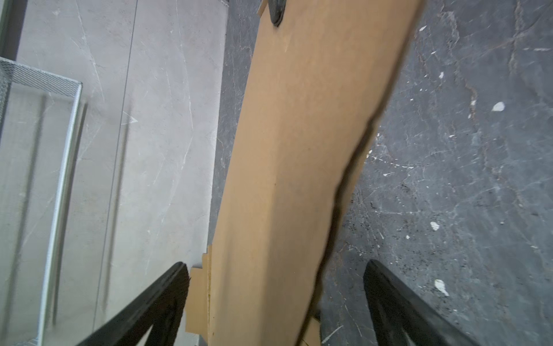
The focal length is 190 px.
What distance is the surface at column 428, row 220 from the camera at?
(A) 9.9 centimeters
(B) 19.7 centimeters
B
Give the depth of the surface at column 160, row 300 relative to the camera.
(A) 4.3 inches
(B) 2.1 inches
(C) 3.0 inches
C
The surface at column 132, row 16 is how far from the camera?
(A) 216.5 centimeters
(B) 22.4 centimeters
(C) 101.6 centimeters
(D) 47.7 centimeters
D
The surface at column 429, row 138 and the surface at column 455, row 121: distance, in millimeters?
25 millimeters
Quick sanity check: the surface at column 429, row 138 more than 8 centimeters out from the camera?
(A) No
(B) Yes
B
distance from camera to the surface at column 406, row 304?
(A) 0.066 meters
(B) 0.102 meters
A
